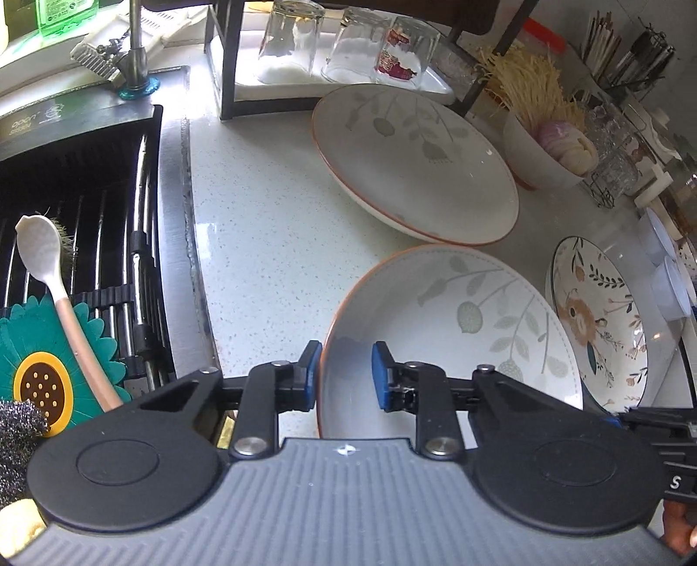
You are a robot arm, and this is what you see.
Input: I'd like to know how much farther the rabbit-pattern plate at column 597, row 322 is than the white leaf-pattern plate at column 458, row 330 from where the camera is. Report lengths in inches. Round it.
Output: 2in
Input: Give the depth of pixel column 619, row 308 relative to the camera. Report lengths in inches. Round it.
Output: 11in
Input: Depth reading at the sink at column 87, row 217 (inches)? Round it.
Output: 9in
